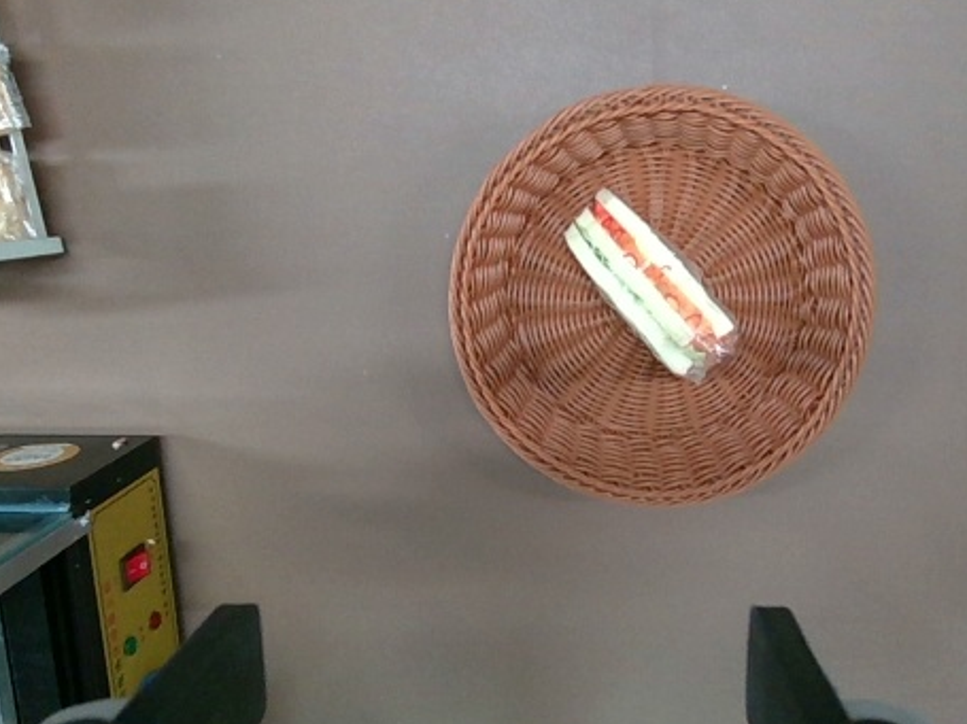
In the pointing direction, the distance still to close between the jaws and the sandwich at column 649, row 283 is 0.37 m.
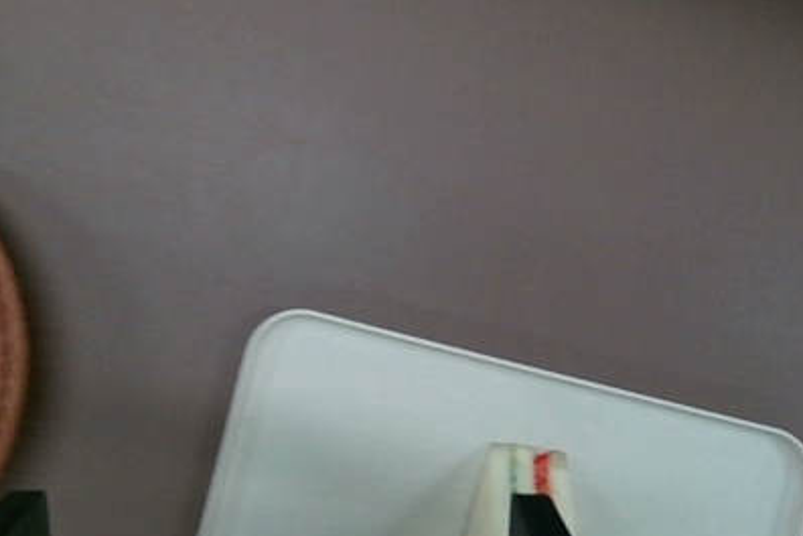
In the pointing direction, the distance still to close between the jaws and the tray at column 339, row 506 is 0.31 m.
